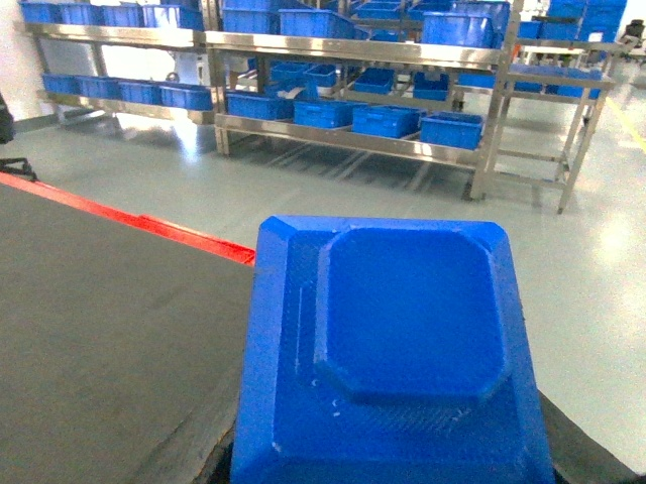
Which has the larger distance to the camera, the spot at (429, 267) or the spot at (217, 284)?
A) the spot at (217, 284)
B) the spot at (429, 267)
A) the spot at (217, 284)
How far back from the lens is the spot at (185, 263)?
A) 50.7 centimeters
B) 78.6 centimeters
A) 50.7 centimeters
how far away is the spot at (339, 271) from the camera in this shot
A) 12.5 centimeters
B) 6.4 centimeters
B) 6.4 centimeters
